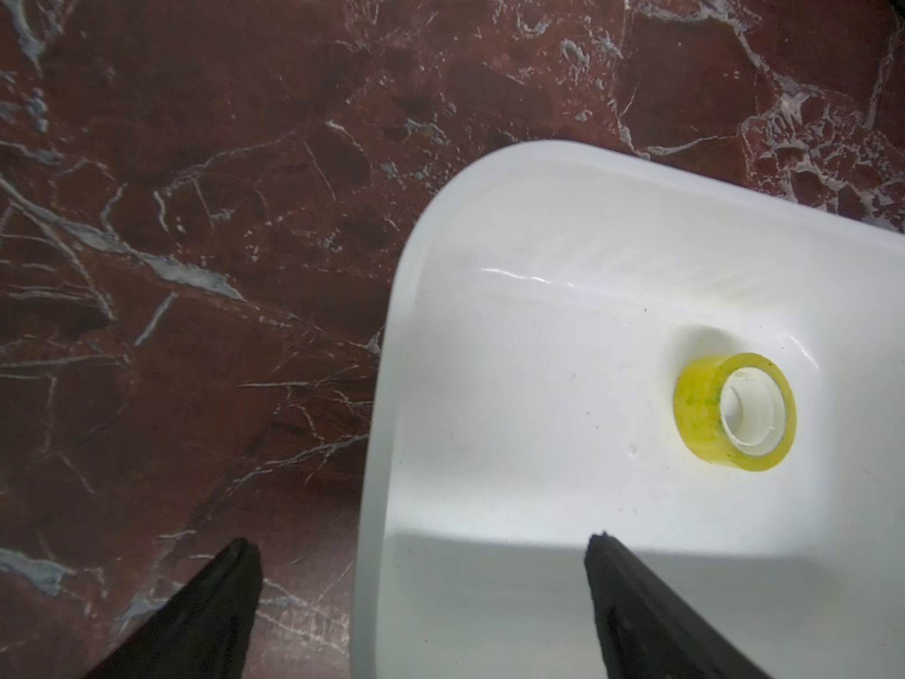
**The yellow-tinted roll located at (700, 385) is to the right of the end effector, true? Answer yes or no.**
yes

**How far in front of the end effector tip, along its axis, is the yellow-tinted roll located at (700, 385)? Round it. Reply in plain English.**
The gripper's remaining advance to be level with the yellow-tinted roll located at (700, 385) is 8 cm.

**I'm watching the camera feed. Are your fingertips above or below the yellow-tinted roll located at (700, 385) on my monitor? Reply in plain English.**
In the picture, the fingertips are below the yellow-tinted roll located at (700, 385).

